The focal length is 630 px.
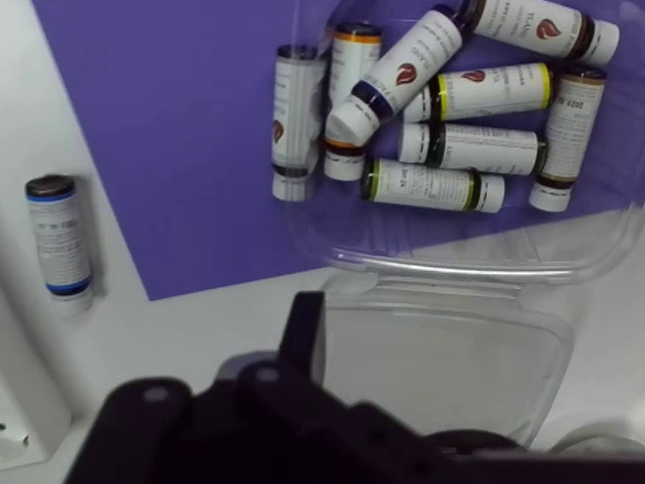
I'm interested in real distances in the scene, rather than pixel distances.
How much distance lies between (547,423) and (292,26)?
0.314 metres

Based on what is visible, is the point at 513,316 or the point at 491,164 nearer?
the point at 491,164

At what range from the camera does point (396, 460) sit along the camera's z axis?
0.279 ft

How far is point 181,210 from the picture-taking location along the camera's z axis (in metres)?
0.363

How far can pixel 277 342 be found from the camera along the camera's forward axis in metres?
0.403

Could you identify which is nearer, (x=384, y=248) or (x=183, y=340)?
(x=384, y=248)

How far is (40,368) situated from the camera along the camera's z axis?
40.7 cm

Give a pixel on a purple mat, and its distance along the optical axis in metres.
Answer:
[196, 217], 0.365 metres

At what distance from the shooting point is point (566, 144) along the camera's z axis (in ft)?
1.054

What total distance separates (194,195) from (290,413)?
0.883ft

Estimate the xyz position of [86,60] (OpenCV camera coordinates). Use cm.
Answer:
(-11.8, -9.1, 32.9)

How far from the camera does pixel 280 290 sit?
1.268 ft

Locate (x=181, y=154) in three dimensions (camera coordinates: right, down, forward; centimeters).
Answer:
(-7.6, -4.8, 34.9)

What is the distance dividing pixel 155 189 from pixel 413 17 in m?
0.168

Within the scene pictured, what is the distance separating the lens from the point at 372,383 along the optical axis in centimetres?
41.1

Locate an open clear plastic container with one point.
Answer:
[444,268]

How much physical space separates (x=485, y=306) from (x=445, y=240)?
0.053 meters

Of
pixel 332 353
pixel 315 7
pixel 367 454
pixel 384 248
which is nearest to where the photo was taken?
pixel 367 454

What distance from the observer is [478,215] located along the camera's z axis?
0.361 m
